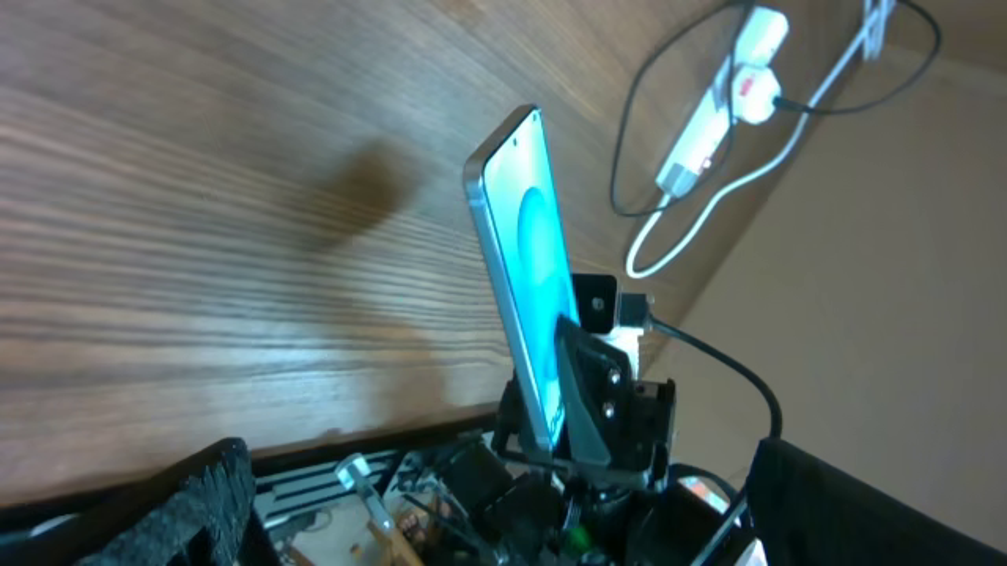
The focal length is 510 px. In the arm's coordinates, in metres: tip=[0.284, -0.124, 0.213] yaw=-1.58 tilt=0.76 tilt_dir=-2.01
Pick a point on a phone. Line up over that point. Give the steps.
Phone: at (509, 170)
Where the gripper would land: (162, 89)
Error right in the image ≈ 0.079 m
Error up in the image ≈ -0.006 m
Image right, in the arm's axes = (cos(yaw), sin(yaw)) = (cos(-1.58), sin(-1.58)) = (-0.009, -1.000)
Image up, in the arm's axes = (-sin(yaw), cos(yaw)) = (1.000, -0.009)
Move = error right × image right + error up × image up = 0.079 × (-0.009, -1.000) + (-0.006) × (1.000, -0.009) = (-0.007, -0.079) m
Target = tip + move = (0.284, -0.124) + (-0.007, -0.079) = (0.277, -0.203) m
Distance to move = √((-0.007)² + (-0.079)²) = 0.079 m
Lined up before the move (within 0.02 m)? 0.079 ≥ 0.02, so no
